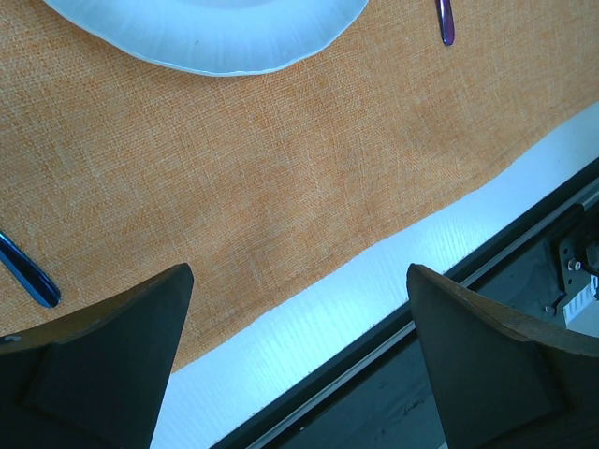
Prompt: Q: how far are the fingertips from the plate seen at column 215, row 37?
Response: 117 millimeters

